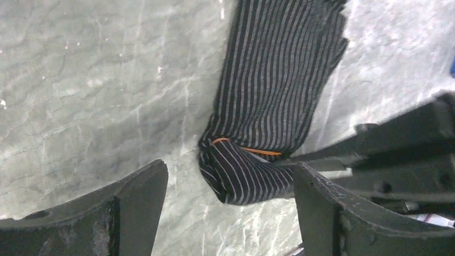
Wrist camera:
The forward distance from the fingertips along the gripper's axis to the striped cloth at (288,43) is 10.6cm.
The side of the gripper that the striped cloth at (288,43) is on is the right.
